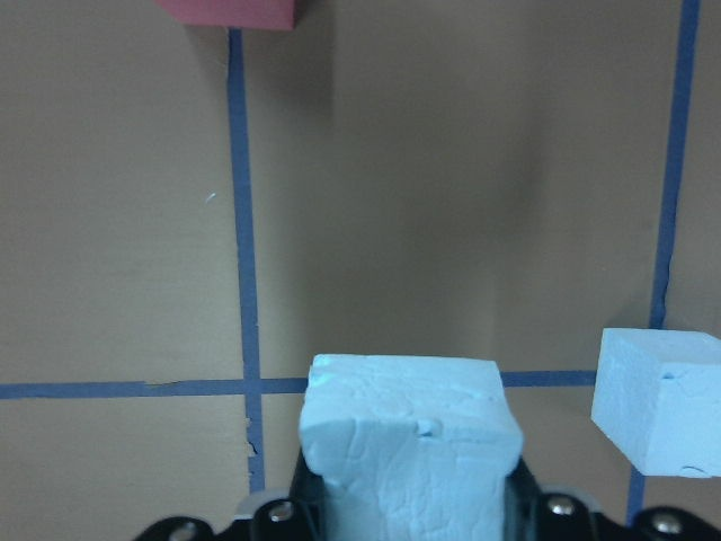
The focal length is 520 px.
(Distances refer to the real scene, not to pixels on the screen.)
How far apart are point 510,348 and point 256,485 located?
179 millimetres

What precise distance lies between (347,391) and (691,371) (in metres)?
0.195

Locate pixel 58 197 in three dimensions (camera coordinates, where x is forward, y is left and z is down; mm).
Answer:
(294, 172, -42)

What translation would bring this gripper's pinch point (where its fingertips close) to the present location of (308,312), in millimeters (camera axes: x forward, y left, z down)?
(146, 45, -34)

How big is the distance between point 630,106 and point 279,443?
0.280 meters

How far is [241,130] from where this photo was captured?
0.941ft

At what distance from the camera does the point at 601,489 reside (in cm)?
32.9

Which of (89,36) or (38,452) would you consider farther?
(38,452)

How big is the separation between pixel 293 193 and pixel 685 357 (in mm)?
221

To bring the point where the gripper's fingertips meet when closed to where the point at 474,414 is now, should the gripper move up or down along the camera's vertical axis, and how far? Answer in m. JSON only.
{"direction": "up", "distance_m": 0.020}

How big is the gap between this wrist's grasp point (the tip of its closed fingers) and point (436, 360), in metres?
0.033

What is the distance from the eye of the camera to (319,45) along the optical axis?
10.98 inches

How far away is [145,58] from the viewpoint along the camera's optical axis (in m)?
0.280

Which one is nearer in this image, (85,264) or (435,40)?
(435,40)

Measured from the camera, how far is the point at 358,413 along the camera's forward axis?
0.134m

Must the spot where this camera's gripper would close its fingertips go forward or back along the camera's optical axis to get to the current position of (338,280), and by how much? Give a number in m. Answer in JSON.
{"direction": "forward", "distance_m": 0.143}

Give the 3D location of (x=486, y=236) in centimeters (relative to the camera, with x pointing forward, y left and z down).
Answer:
(29.8, -7.0, -2.1)

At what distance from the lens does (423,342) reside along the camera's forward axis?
31.0 cm

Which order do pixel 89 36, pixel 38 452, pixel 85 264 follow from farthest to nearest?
pixel 38 452 > pixel 85 264 > pixel 89 36

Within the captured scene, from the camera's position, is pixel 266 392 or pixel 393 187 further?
pixel 266 392

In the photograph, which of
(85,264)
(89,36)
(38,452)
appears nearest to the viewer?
(89,36)

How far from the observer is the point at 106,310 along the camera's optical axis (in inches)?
12.05

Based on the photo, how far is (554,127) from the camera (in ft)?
0.941

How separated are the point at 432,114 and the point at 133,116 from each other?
16.3cm

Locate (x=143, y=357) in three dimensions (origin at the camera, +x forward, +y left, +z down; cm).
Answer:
(31.1, 13.1, 5.1)

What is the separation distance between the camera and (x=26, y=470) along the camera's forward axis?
0.325 meters

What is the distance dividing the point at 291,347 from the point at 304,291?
35mm
